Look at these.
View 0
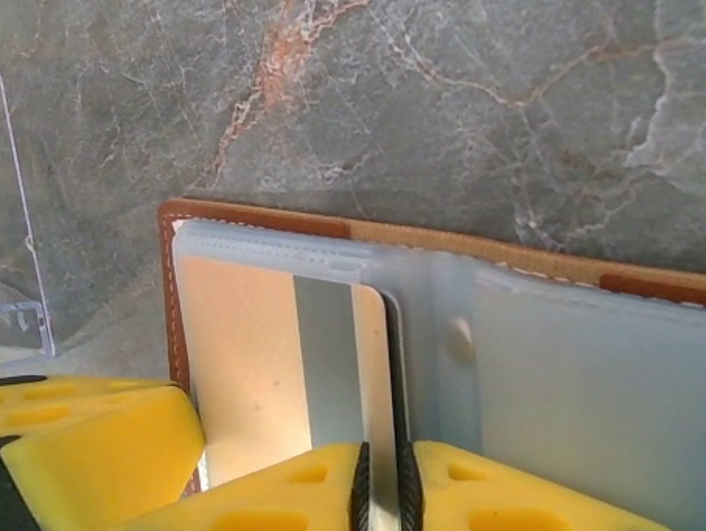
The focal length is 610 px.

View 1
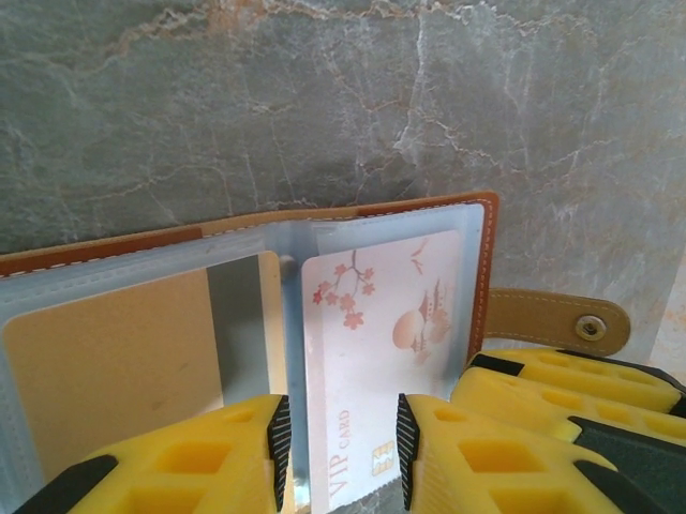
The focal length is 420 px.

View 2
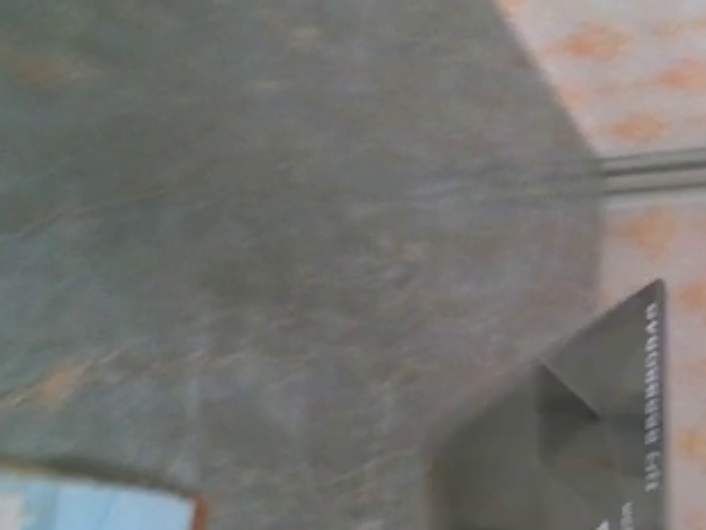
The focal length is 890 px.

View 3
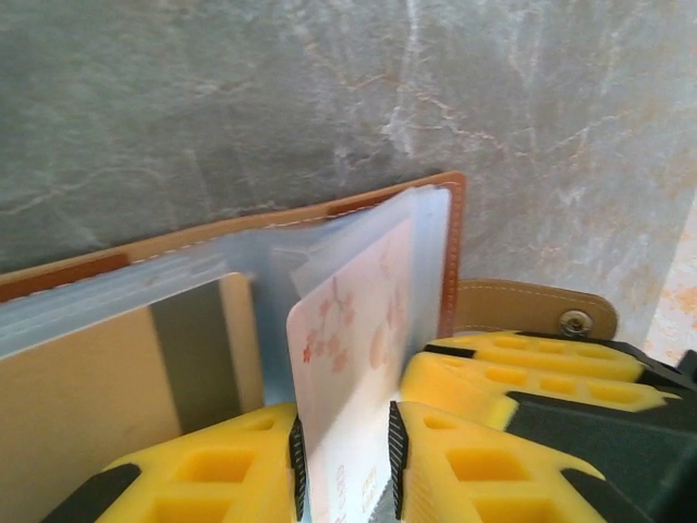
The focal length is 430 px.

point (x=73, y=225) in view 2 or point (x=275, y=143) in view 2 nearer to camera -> point (x=73, y=225) in view 2
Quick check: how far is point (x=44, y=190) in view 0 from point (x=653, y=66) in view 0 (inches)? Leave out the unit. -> 7.1
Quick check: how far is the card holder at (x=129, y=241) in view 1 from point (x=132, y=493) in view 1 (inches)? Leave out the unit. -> 1.8
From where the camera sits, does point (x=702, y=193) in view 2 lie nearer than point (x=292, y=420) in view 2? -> Nope
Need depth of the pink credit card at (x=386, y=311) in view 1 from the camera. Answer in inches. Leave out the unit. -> 4.8
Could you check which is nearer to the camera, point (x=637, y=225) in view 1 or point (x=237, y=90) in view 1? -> point (x=237, y=90) in view 1
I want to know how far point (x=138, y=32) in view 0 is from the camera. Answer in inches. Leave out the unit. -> 5.2
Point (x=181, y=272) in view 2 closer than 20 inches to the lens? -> Yep
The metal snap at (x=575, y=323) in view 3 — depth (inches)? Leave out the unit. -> 5.9
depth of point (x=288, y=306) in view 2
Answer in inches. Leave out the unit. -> 16.1
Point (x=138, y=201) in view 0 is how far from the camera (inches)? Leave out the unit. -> 5.9
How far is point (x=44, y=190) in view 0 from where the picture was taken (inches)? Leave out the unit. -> 7.5
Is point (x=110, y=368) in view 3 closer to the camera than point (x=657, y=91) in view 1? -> Yep
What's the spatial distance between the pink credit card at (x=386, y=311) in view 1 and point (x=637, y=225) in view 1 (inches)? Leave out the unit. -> 12.0
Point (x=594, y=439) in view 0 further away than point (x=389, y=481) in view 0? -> Nope
